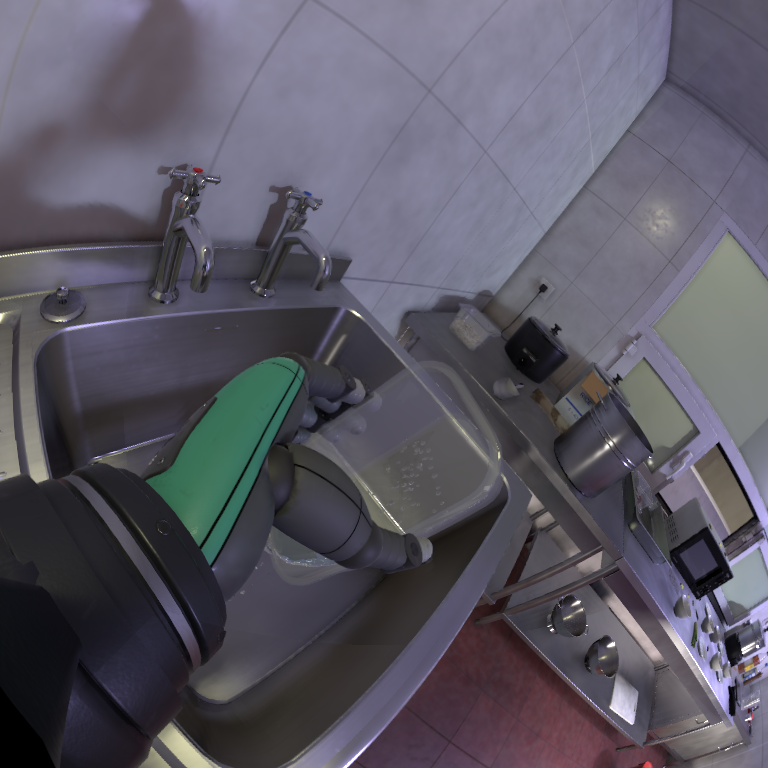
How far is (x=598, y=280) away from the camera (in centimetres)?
133.8

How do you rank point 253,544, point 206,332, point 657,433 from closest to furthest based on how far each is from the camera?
point 253,544, point 206,332, point 657,433

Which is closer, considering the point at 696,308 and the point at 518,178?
the point at 518,178

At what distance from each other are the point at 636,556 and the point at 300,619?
3.756 ft

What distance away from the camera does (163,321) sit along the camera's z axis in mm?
373

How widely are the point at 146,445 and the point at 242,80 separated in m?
0.604

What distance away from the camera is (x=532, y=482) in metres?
0.992

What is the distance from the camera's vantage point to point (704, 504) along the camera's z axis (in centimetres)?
208.1

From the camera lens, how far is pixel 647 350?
1.244 meters

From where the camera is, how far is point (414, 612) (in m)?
0.329

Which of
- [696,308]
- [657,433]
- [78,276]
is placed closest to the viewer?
[78,276]

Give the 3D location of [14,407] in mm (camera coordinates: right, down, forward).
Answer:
(-356, 23, 176)

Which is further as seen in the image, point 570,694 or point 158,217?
point 570,694

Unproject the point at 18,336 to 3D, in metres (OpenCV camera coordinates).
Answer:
(-0.412, -0.054, 0.207)

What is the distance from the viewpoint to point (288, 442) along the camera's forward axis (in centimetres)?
10.7

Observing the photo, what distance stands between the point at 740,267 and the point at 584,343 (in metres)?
0.997

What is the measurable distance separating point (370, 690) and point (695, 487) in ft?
12.256

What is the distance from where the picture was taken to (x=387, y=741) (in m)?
0.679

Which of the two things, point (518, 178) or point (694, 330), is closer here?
point (518, 178)

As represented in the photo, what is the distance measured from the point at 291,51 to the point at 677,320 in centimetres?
177.7

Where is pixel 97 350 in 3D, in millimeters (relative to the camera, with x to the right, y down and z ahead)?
(-368, -43, 314)

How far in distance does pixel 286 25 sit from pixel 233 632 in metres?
0.839

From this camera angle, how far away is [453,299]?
1.334m
